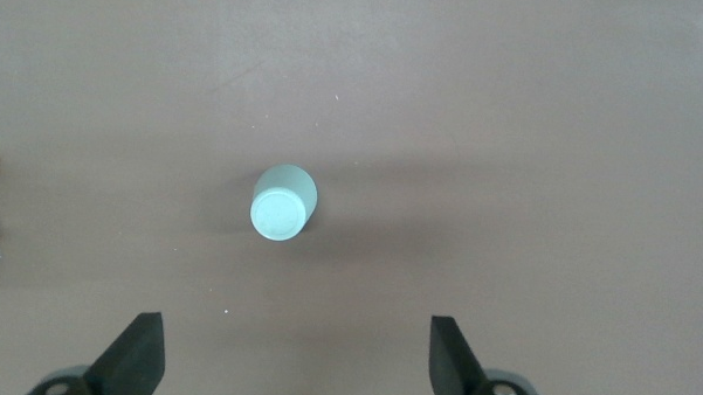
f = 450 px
**Tell me if the tool tip is pointed at the light blue cup with no more than 0.02 m of miss. (Y/N)**
N

**Does the TCP fall short of the light blue cup after 0.18 m along its heading? (Y/N)**
Y

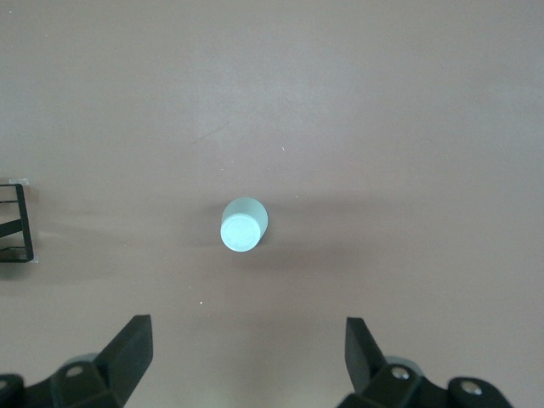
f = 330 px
**Tell me if the tool tip is pointed at the light blue cup with no more than 0.05 m of miss. (Y/N)**
Y

**Does the TCP fall short of the light blue cup after 0.7 m along its heading? (Y/N)**
N

